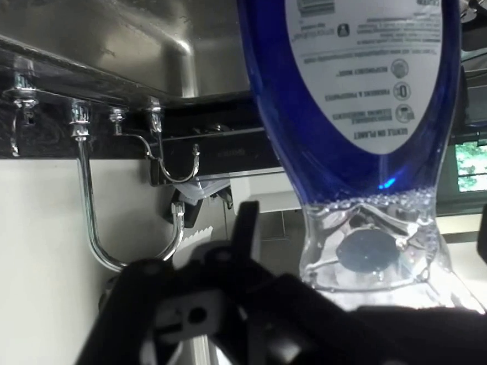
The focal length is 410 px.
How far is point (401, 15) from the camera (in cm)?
18.0
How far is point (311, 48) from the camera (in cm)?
17.7
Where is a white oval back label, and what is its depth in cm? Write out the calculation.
Position in the image: (367, 77)
Endpoints: (295, 61), (439, 61)
Size in pixels = 439 - 295 = 144 px
Physical size: about 6.7 cm
Distance from the camera = focal length * physical size / size in pixels = 410 * 6.7 / 144 = 19.1 cm
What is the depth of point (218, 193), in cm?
98.9
